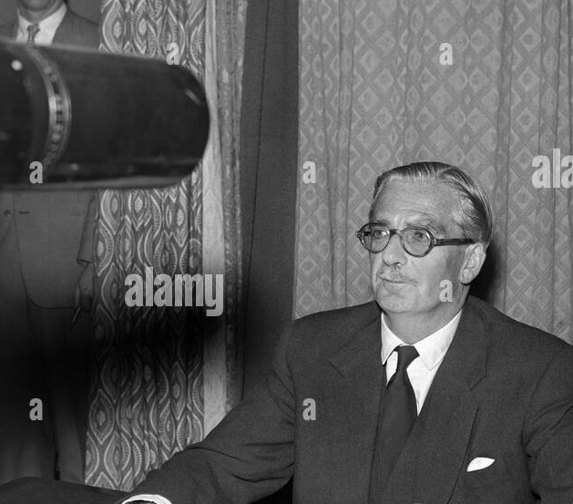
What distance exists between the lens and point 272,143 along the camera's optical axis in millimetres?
3849

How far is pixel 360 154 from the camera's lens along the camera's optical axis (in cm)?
376

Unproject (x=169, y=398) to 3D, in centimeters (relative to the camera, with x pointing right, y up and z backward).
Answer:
(-38, -48, -399)

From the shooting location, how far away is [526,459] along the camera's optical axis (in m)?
2.29

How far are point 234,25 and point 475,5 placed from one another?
76 centimetres

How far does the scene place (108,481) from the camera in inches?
157

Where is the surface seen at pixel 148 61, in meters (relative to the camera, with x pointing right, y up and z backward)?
(-0.12, 0.17, -1.07)

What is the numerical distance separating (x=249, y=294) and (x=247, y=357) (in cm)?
21

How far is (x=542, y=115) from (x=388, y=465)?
1545 millimetres

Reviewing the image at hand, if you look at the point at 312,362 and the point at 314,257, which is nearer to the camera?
the point at 312,362

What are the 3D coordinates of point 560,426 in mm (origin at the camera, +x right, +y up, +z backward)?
(493, -315, -2234)

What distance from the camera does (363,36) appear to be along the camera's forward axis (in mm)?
3730

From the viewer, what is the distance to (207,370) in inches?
156

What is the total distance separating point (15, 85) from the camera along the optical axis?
0.97 meters

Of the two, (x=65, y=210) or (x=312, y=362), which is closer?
(x=312, y=362)

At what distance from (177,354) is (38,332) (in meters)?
0.48

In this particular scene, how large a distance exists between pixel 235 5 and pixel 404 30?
0.56 metres

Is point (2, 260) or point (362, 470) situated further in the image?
point (2, 260)

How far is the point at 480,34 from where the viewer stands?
3599 mm

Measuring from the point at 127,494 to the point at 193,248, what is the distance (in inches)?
71.1

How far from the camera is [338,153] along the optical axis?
3.80 meters
